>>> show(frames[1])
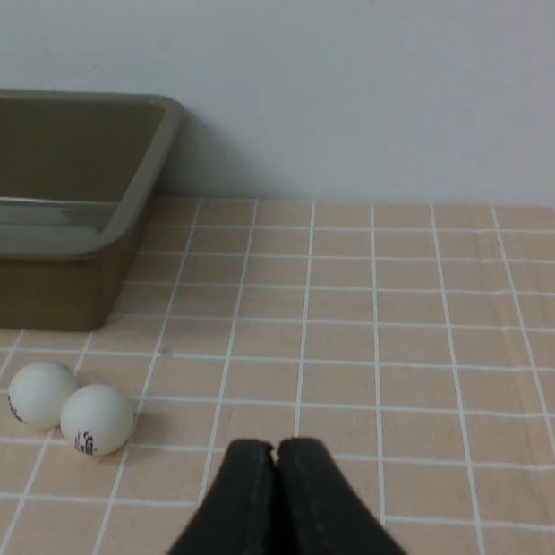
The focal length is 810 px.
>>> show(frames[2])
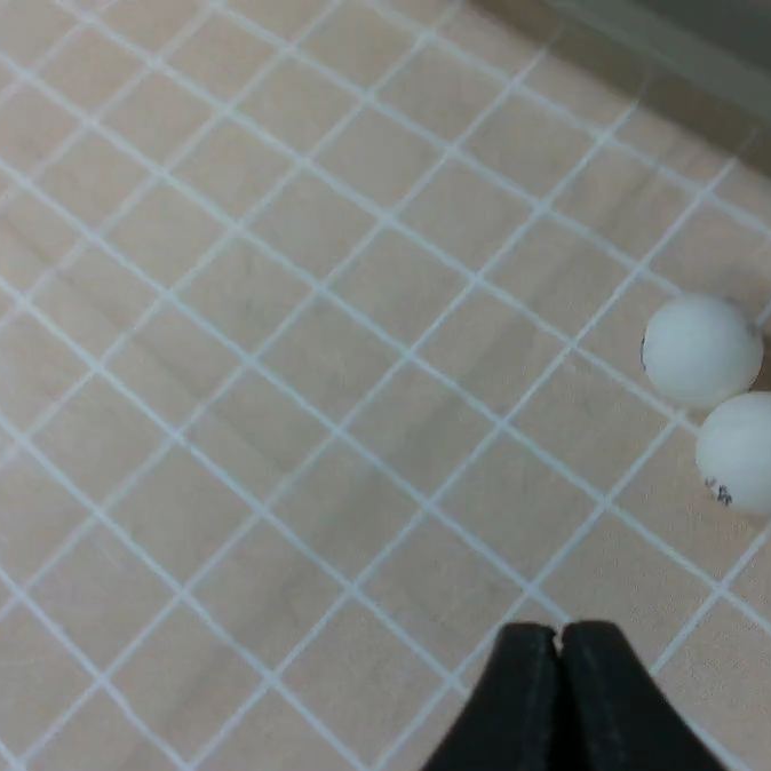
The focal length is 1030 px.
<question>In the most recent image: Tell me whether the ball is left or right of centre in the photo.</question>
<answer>right</answer>
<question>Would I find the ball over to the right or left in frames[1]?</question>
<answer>left</answer>
